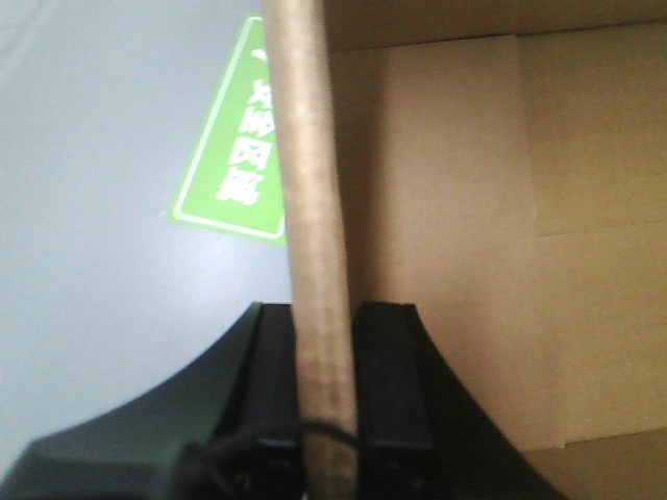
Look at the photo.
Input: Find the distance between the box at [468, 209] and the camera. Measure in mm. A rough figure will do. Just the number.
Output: 312
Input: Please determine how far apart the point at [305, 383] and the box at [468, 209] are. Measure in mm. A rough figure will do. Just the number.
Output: 244
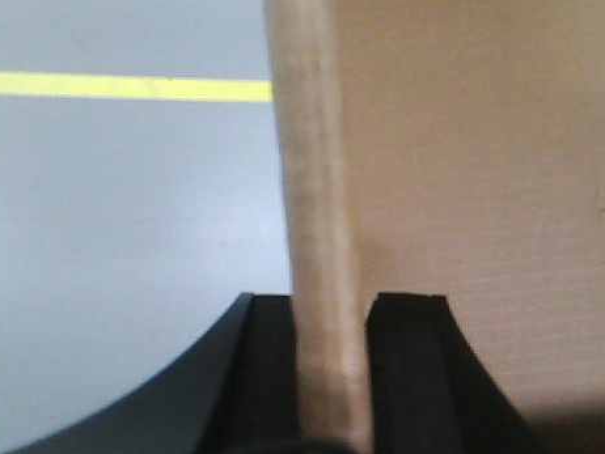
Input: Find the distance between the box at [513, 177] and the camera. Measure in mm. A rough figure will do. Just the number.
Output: 302
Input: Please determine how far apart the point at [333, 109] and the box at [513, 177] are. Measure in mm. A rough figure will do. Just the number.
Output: 245
